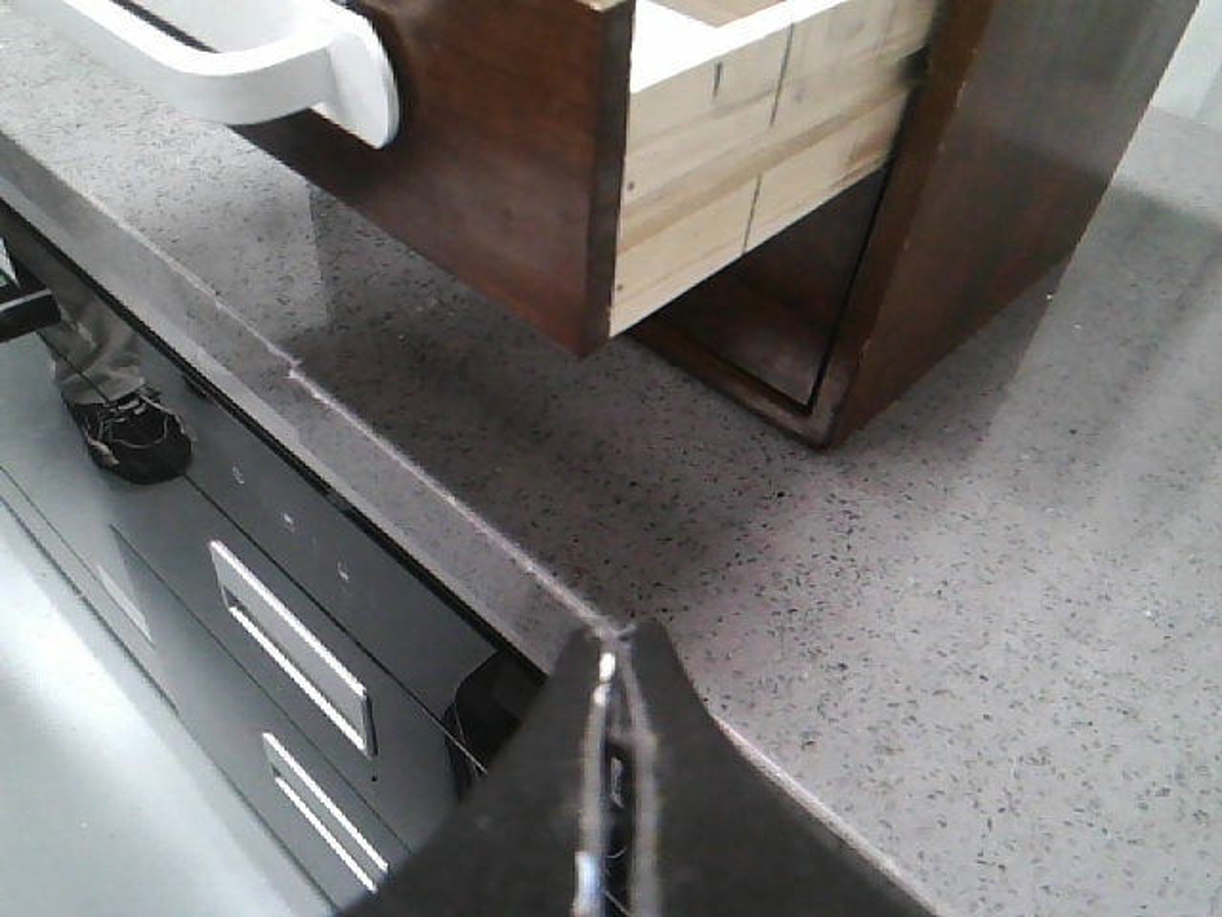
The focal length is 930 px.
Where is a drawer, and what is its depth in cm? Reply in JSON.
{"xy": [587, 157], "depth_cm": 17.9}
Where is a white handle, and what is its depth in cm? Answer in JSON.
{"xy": [329, 67], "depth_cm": 21.1}
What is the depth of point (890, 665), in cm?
29.3
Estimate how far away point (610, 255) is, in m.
0.200
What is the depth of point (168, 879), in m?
1.046
